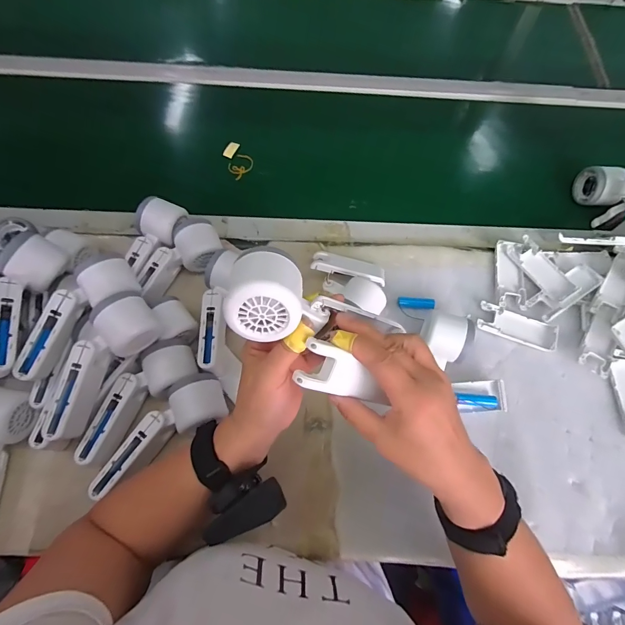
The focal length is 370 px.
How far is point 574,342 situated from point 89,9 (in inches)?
54.30

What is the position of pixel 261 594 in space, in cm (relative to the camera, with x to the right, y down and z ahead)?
(-3.7, 20.2, 26.4)

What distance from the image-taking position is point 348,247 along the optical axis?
21.57 inches

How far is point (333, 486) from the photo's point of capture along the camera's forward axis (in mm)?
425

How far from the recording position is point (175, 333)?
0.441 meters

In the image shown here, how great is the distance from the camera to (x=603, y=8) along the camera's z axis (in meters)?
0.828

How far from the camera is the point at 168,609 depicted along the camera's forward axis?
245 mm

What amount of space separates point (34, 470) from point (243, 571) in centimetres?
29.2

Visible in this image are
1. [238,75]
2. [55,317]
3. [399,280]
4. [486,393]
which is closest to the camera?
[55,317]

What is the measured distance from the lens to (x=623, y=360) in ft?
1.597

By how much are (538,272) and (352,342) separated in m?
0.390

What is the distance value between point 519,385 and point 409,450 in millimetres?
290

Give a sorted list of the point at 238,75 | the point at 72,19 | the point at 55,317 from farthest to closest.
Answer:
the point at 72,19
the point at 238,75
the point at 55,317

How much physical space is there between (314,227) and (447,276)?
21.1 centimetres

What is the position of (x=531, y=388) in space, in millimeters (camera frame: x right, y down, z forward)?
(284, 98, 478)

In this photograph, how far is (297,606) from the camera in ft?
0.866

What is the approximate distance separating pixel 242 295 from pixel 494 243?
0.447 m

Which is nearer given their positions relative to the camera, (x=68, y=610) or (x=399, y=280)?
(x=68, y=610)

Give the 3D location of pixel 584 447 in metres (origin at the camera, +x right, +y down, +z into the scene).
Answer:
(0.332, 0.165, 0.450)

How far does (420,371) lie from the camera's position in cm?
27.4

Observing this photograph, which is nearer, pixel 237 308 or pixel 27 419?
pixel 237 308

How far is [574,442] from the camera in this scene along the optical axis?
452mm

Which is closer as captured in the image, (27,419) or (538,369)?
(27,419)
